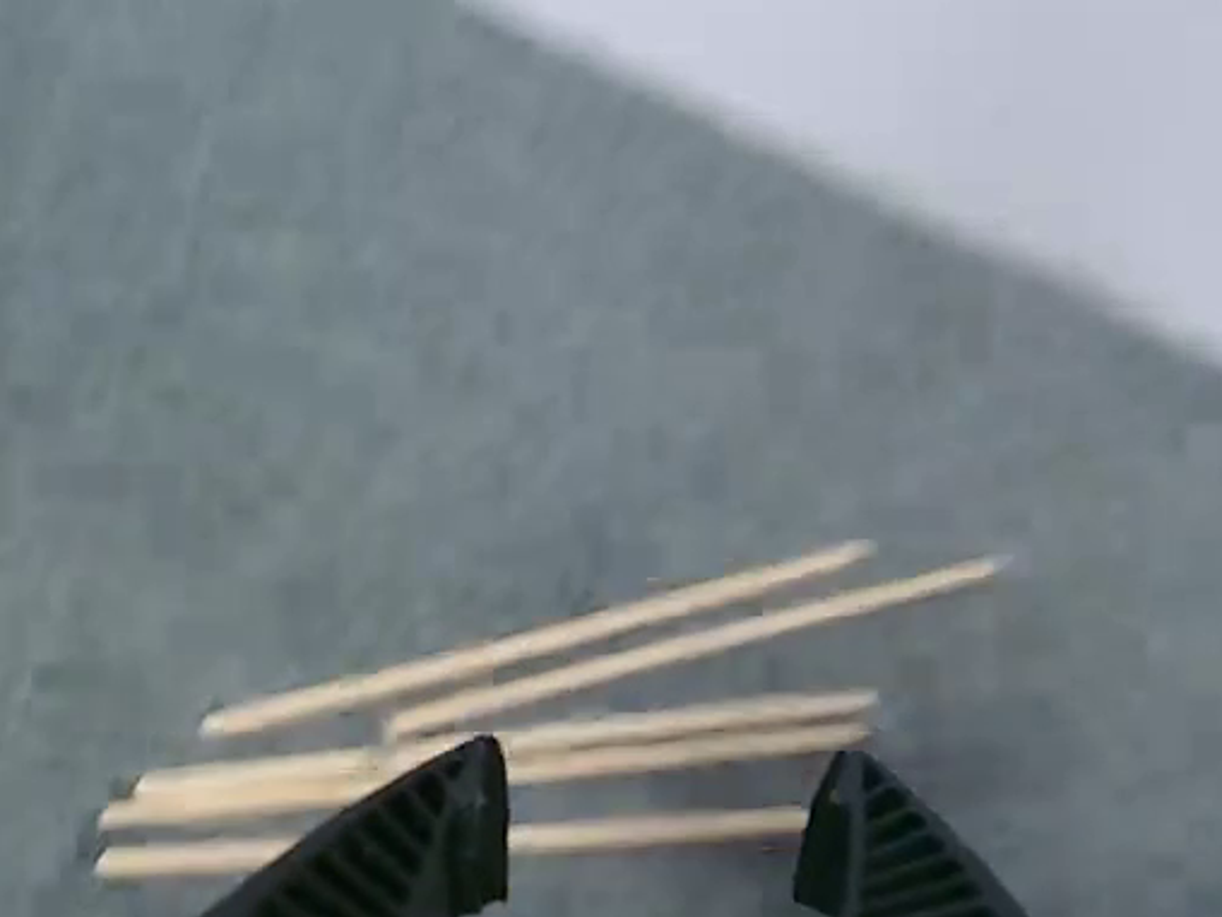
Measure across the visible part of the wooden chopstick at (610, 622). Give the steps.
Physical size ≈ 18.8 cm
Endpoints: (204, 730), (866, 554)
Size in the image = sqrt((866 - 204)^2 + (730 - 554)^2) = 685 px
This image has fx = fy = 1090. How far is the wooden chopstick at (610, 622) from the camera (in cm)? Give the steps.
Distance = focal length * physical size / size in the image = 1090 * 18.8 / 685 = 29.9 cm
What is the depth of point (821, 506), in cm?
32.1
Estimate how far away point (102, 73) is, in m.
0.333
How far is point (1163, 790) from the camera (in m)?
0.309
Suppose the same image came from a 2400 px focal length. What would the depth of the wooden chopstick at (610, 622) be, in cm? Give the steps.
Distance = focal length * physical size / size in the image = 2400 * 18.8 / 685 = 65.9 cm
